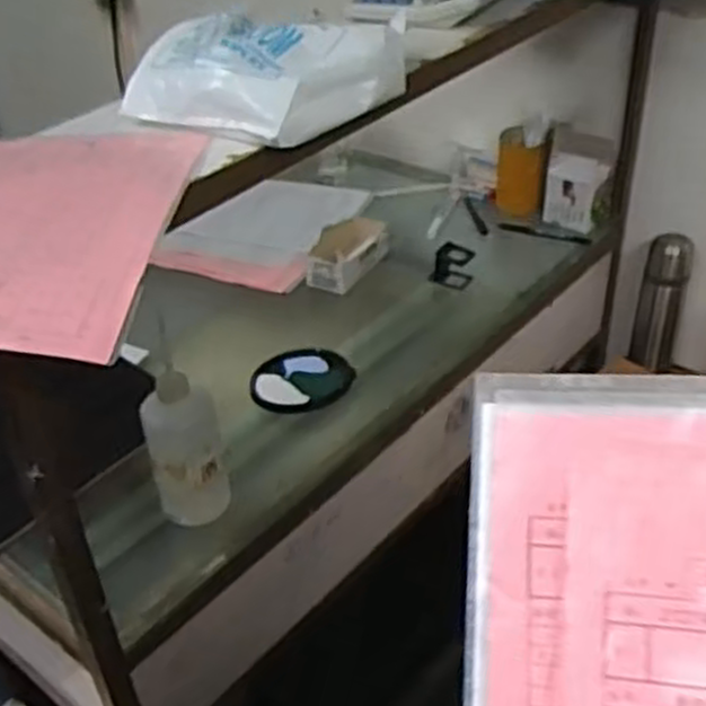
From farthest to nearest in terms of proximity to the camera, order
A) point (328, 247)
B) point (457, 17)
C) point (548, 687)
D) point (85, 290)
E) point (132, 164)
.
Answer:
point (328, 247), point (457, 17), point (132, 164), point (85, 290), point (548, 687)

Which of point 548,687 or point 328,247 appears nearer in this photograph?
point 548,687

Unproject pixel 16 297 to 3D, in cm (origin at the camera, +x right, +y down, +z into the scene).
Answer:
(-21.2, -3.5, 55.3)

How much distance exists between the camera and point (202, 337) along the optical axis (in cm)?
132.7

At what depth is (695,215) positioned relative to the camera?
129.5 cm

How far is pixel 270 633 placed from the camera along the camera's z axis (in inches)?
38.24

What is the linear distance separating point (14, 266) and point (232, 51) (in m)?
0.26

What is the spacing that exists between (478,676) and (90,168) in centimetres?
52.8

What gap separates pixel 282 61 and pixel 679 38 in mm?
670

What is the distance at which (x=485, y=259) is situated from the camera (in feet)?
4.42

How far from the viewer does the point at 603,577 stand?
255mm

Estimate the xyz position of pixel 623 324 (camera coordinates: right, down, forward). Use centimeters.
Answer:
(41.4, -4.3, 141.7)

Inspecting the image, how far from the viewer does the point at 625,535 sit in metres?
0.26

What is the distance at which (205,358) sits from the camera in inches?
52.40

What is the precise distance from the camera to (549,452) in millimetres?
267

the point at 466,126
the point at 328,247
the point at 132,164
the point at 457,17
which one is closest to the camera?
the point at 132,164

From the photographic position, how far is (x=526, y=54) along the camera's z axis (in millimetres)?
1332

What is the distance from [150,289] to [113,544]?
0.38 meters

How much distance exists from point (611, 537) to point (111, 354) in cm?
34.4

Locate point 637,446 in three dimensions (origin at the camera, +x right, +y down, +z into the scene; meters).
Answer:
(0.081, 0.027, 0.261)

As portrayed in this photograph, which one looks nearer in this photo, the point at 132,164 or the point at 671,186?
the point at 132,164

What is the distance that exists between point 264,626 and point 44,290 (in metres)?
0.53
